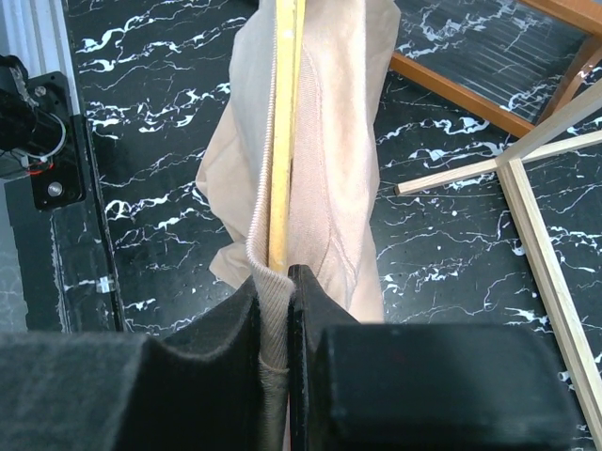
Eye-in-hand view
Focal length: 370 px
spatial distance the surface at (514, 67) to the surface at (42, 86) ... 25.8 inches.
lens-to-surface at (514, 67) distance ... 19.3 inches.
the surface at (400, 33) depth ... 20.0 inches.
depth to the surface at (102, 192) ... 19.9 inches.
